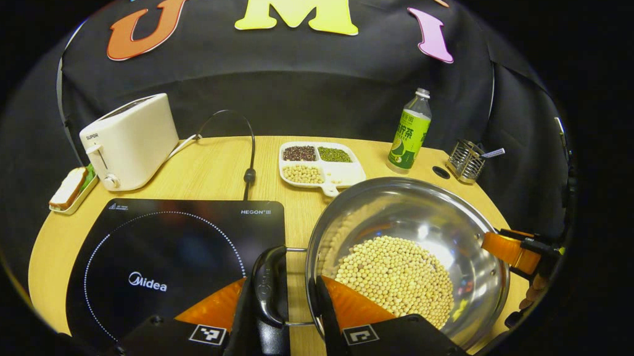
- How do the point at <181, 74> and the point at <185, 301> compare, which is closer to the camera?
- the point at <185, 301>
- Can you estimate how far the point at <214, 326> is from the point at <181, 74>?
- ~57.9 centimetres
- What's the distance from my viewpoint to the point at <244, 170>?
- ~31.8 centimetres
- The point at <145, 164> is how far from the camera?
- ~24.0 centimetres
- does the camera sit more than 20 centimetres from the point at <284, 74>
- yes
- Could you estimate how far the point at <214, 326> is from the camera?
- ~5.8 centimetres
